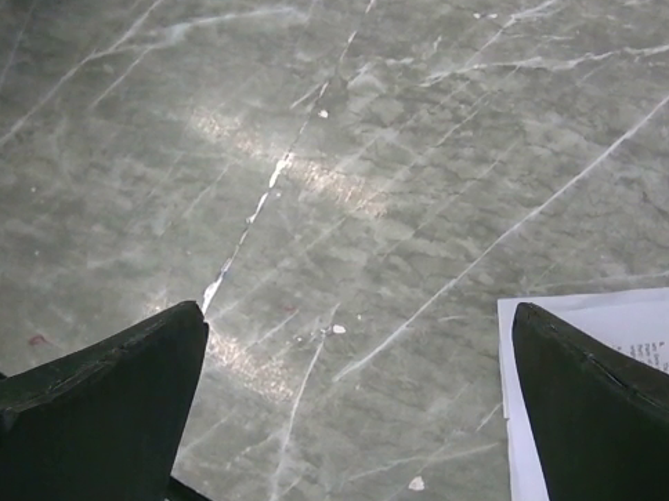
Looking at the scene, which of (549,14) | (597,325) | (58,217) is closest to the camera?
(597,325)

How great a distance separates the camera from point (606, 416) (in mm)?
86

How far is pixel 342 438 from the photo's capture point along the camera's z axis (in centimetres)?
34.0

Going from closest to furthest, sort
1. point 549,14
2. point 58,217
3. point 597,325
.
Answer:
point 597,325 → point 549,14 → point 58,217

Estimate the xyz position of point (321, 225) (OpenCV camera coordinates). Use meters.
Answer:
(-0.008, -0.016, 0.356)

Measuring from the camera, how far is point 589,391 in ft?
0.305

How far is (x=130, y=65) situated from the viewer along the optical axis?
38.8 cm

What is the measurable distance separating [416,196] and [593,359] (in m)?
0.256

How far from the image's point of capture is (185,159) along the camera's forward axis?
0.374 metres

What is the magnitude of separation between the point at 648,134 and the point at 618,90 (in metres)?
0.035

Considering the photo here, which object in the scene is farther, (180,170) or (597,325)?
(180,170)

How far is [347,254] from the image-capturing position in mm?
351

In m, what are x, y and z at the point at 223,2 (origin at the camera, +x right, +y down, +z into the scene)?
(-0.077, -0.173, 0.382)

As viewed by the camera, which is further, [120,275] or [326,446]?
[120,275]

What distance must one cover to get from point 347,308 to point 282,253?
5.6 centimetres

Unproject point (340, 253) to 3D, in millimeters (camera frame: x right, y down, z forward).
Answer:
(4, 2, 352)

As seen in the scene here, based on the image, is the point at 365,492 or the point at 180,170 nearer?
the point at 365,492

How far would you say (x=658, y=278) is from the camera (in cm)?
32.0

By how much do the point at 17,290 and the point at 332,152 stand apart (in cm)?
23.4

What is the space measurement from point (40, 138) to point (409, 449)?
1.073 feet

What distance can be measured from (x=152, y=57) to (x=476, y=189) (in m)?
0.241

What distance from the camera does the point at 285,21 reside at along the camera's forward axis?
374mm

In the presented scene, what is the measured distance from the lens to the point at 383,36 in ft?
1.189
